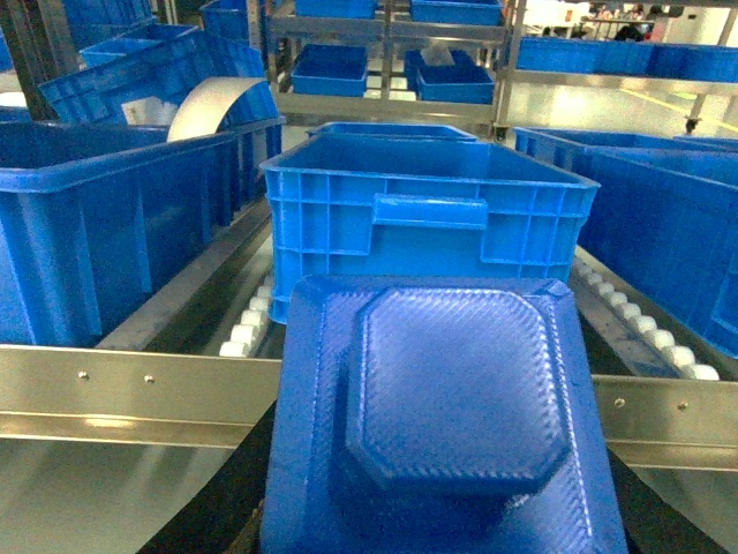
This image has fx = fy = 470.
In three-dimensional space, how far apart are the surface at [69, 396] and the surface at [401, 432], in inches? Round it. Approx. 18 in.
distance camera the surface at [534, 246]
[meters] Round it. Approx. 0.45 m.
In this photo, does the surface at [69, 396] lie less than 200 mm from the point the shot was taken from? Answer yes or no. No.
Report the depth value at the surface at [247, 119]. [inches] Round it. Approx. 36 in.
